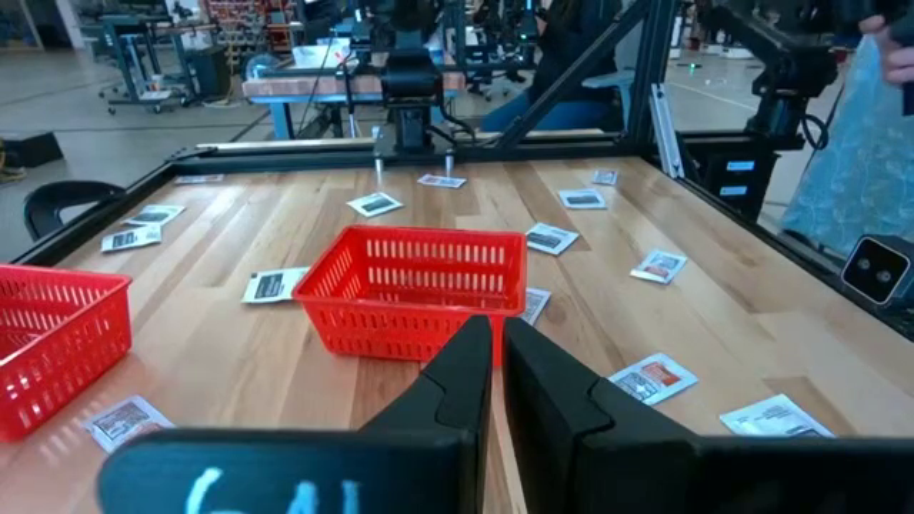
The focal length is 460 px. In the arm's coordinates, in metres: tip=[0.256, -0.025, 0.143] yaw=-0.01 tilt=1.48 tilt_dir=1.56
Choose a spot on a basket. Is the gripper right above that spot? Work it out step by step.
Basket: pixel (414, 311)
Spot straight below the gripper: below the picture
Gap right in the picture ≈ -0.042 m
Gap up in the picture ≈ 0.168 m
Picture right, in the arm's axes = (cos(yaw), sin(yaw)) = (cos(-0.01), sin(-0.01)) = (1.000, -0.010)
Picture up, in the arm's axes = (-sin(yaw), cos(yaw)) = (0.010, 1.000)
Move = gap right · picture right + gap up · picture up = -0.042 · (1.000, -0.010) + 0.168 · (0.010, 1.000) = (-0.040, 0.168) m
Target = tip + move = (0.256, -0.025) + (-0.040, 0.168) = (0.216, 0.143) m
Distance to move = √((-0.040)² + 0.168²) = 0.173 m
Lined up (within 0.02 m)? 0.173 ≥ 0.02, so no
